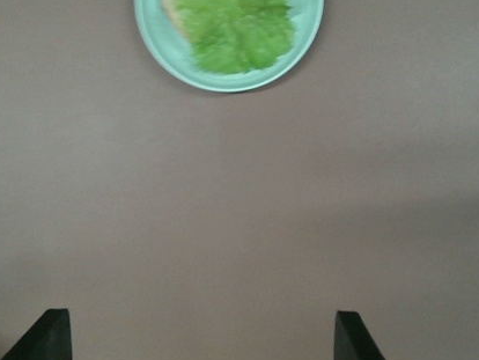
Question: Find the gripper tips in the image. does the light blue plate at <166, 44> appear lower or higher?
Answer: Higher.

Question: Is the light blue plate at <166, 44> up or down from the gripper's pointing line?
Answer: Up.

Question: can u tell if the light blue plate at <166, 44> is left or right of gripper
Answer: Left.

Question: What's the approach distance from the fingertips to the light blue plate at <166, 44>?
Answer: 34.3cm.

